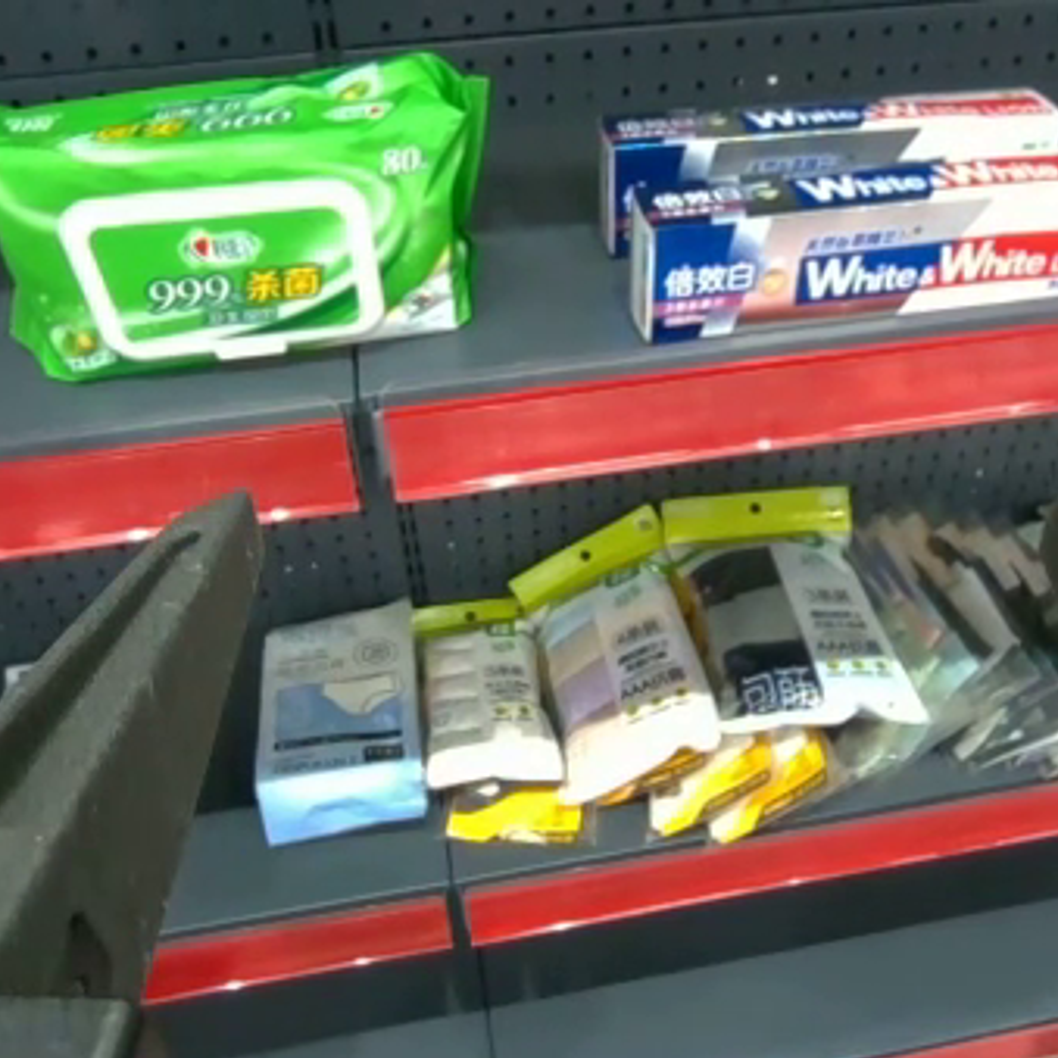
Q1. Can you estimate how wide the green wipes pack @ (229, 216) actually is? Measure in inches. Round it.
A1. About 4 inches, judging by the image.

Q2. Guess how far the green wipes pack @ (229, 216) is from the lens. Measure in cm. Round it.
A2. It's 38 centimetres away.

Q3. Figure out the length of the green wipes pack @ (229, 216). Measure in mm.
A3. It's 180 millimetres long.

